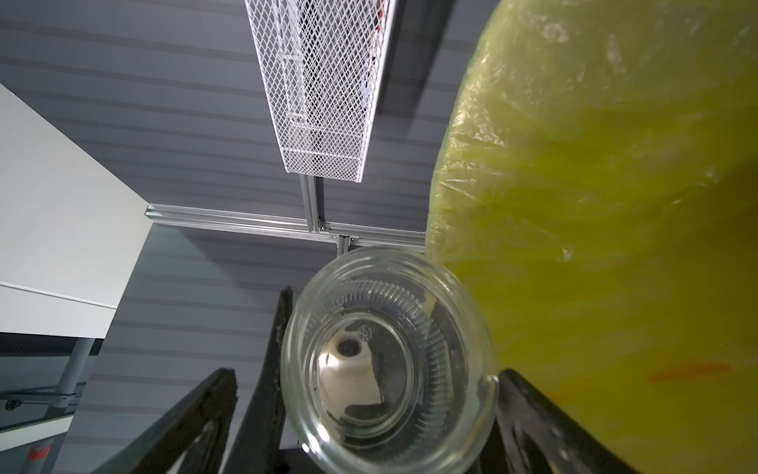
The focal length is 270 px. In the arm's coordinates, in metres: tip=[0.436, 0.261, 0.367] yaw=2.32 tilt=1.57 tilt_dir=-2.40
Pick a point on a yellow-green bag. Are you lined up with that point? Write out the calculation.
Yellow-green bag: at (593, 206)
Going straight down, the gripper lands at: (369, 384)
Offset right in the picture ≈ 0.043 m
Offset up in the picture ≈ 0.120 m
Picture right, in the arm's axes = (cos(yaw), sin(yaw)) = (cos(2.32), sin(2.32)) = (-0.681, 0.732)
Picture up, in the arm's axes = (-sin(yaw), cos(yaw)) = (-0.732, -0.681)
Move = offset right × picture right + offset up × picture up = 0.043 × (-0.681, 0.732) + 0.120 × (-0.732, -0.681) = (-0.117, -0.050) m
Goal = tip + move = (0.436, 0.261) + (-0.117, -0.050) = (0.319, 0.211) m
Length of the move = √((-0.117)² + (-0.050)²) = 0.127 m
Lined up (within 0.02 m)? 0.127 ≥ 0.02, so no
